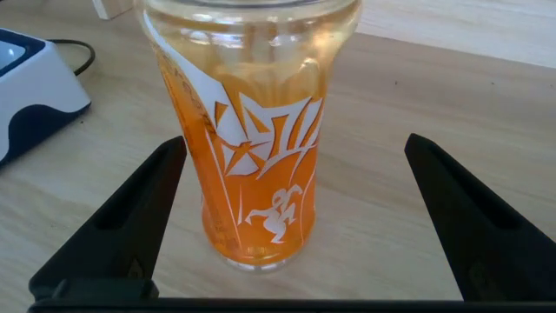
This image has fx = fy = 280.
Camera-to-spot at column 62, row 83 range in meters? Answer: 0.248 m.
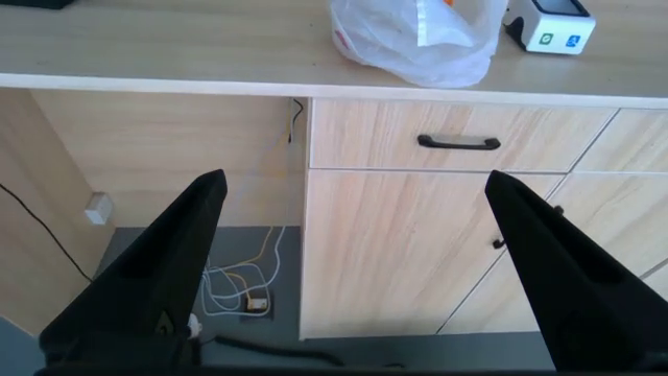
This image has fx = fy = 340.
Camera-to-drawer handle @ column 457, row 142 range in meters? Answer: 0.532 m.
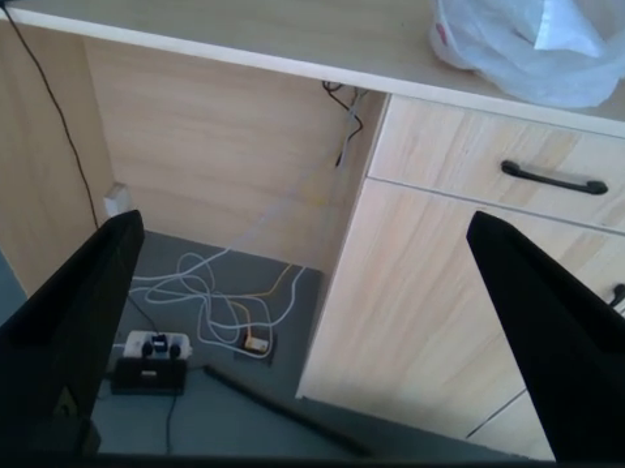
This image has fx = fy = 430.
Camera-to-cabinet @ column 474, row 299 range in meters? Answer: 0.773 m.
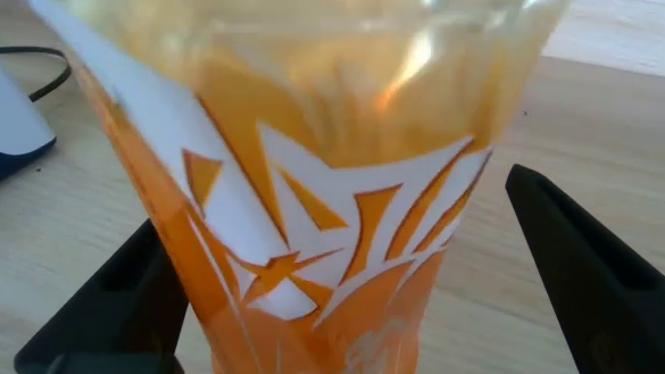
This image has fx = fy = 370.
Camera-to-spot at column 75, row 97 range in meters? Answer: 0.270 m.
